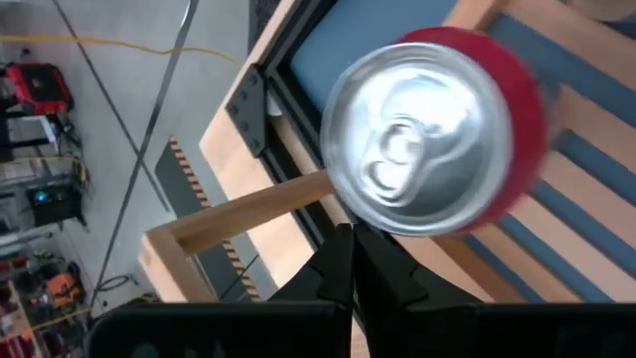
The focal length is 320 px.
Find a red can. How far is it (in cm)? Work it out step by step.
Location: (427, 139)
Edge pixels: (391, 45), (479, 226)
Apparent span = √((479 − 391)² + (226 − 45)²) = 201 px
Actual span ≈ 5.7 cm
Depth = focal length × actual span ÷ apparent span = 320 × 5.7 ÷ 201 = 9.1 cm
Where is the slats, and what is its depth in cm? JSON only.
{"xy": [586, 199], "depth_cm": 17.1}
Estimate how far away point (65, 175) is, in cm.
370.9
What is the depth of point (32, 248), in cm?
384.5
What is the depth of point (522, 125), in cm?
8.1
